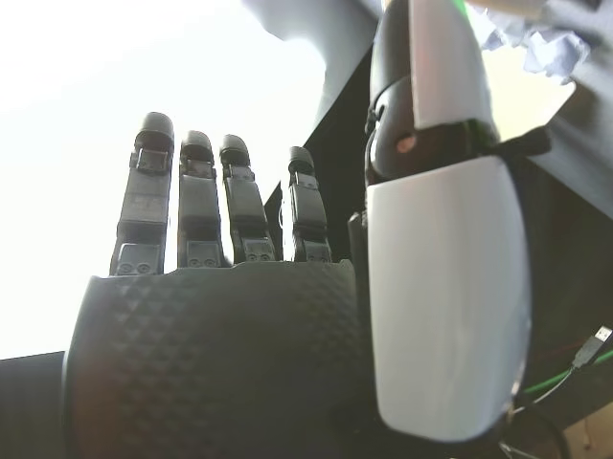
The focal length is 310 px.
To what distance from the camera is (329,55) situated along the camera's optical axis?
0.498m

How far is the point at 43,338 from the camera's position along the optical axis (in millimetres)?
568

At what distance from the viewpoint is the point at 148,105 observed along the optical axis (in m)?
0.448

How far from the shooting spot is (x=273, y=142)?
538 mm

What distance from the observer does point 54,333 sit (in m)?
0.571

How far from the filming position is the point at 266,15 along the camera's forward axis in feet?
1.460

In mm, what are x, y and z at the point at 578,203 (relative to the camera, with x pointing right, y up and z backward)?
(524, 84, -564)

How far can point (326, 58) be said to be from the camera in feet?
1.635

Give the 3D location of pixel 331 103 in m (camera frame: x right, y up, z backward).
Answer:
(0.042, 0.253, -0.536)

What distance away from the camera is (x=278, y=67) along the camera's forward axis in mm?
482

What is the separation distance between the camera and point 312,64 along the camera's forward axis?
0.496 metres
